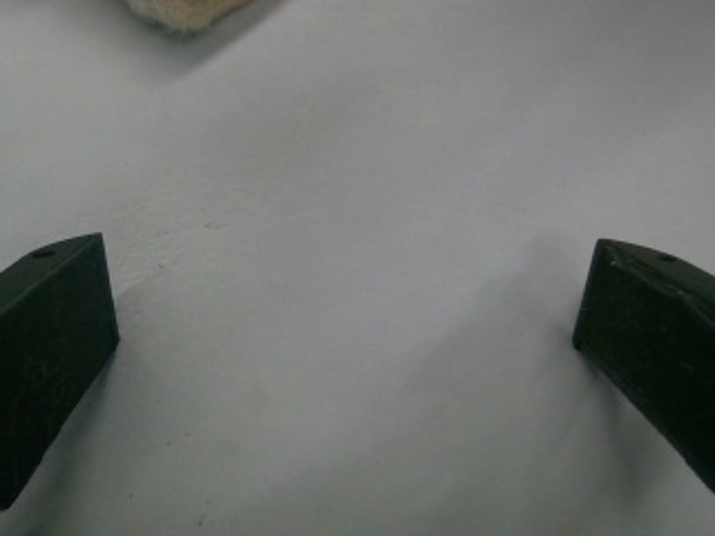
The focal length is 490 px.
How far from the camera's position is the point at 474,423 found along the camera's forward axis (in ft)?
0.312

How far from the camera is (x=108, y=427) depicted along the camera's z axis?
87 millimetres

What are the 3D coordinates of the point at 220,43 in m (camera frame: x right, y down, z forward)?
(-0.038, -0.062, 0.131)

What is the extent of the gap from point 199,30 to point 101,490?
0.118m

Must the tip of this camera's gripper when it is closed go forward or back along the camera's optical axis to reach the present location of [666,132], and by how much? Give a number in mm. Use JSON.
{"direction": "forward", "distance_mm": 21}

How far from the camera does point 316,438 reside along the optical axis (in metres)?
0.091

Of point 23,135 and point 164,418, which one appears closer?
point 164,418

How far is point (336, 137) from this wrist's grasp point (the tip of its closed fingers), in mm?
37

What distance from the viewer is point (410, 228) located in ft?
0.369

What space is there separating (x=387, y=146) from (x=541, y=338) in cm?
5.7

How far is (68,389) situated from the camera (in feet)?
0.227

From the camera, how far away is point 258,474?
0.285ft

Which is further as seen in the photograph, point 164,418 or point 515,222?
point 515,222

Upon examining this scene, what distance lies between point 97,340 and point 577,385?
9.1cm

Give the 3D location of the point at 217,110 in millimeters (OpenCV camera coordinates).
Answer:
(-36, -40, 122)

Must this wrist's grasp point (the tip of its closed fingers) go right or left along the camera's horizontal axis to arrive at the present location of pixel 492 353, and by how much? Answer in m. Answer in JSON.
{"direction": "right", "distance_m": 0.027}

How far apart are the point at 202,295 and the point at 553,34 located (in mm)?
125

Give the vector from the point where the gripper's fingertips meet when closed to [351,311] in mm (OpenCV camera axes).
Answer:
(-1, 7, -10)

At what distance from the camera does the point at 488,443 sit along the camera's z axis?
0.094 meters

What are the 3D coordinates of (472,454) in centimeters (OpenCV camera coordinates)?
(2.1, 3.5, 9.3)

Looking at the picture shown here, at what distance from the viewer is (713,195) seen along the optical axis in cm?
12.5

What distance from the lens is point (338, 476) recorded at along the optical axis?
8.8 centimetres

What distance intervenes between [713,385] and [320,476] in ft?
0.200

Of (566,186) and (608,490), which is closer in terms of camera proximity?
(608,490)
